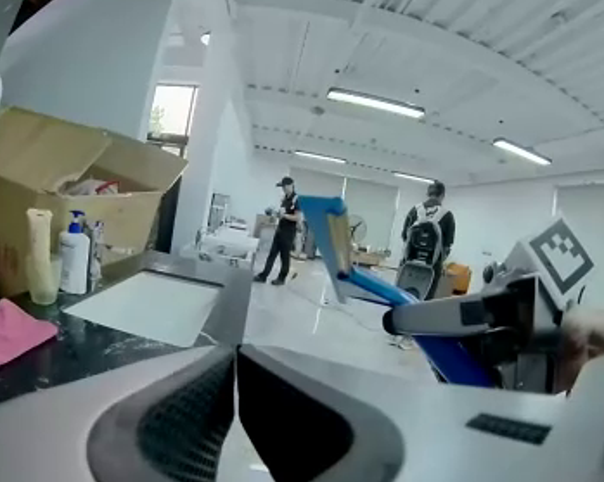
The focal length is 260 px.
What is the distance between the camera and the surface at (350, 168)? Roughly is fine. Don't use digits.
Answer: fourteen feet
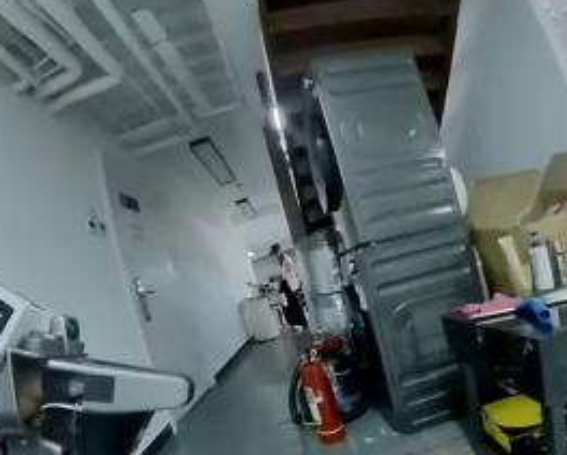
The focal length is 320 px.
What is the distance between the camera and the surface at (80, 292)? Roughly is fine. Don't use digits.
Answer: six feet
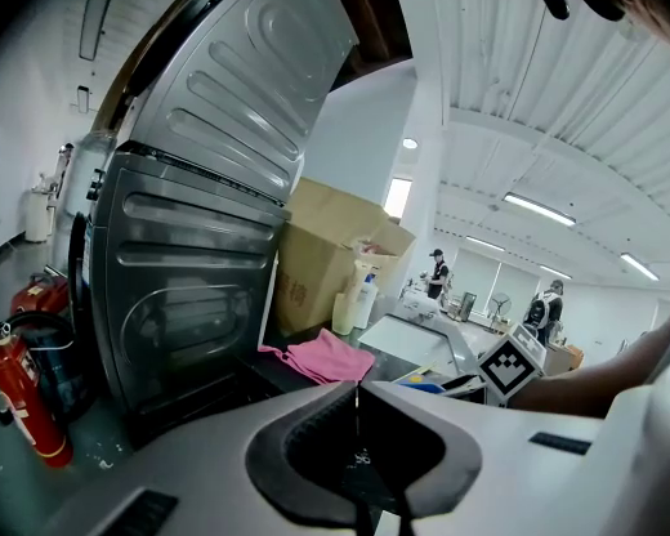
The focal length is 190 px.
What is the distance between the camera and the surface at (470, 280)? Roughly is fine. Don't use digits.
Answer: fourteen feet
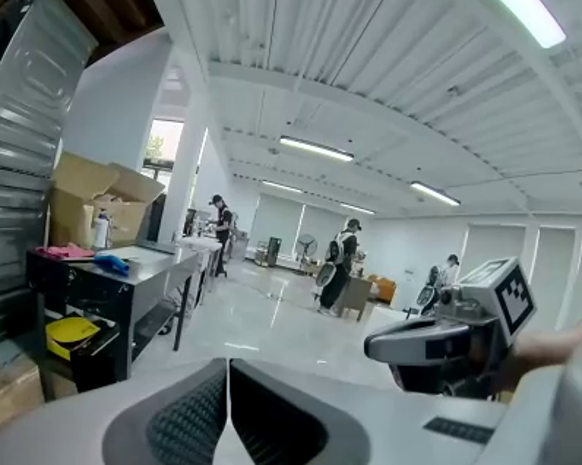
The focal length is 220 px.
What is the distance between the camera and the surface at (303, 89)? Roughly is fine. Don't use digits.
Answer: eight feet
